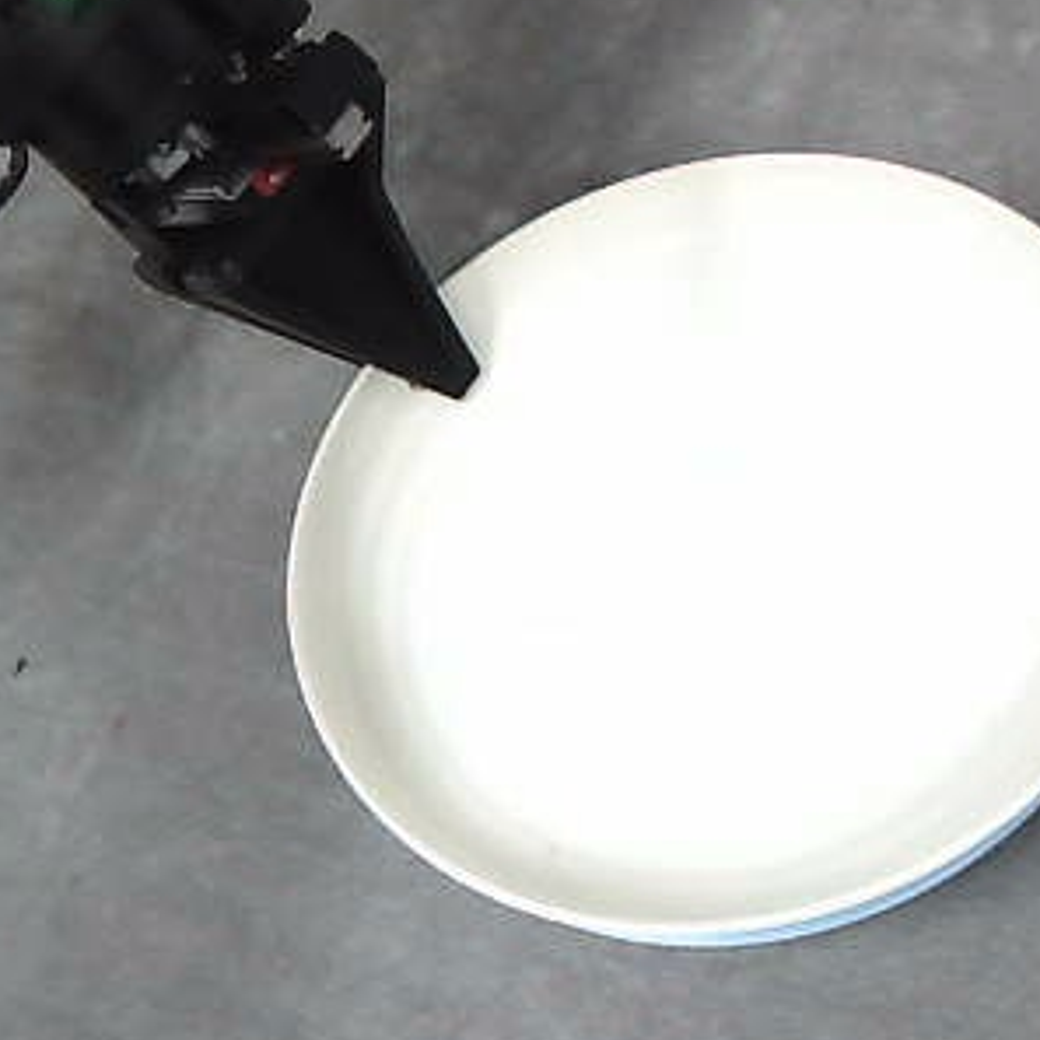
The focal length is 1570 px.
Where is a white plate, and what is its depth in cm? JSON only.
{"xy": [702, 632], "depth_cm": 39.2}
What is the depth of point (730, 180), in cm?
40.5
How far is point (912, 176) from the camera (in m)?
0.383
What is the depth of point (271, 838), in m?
0.424
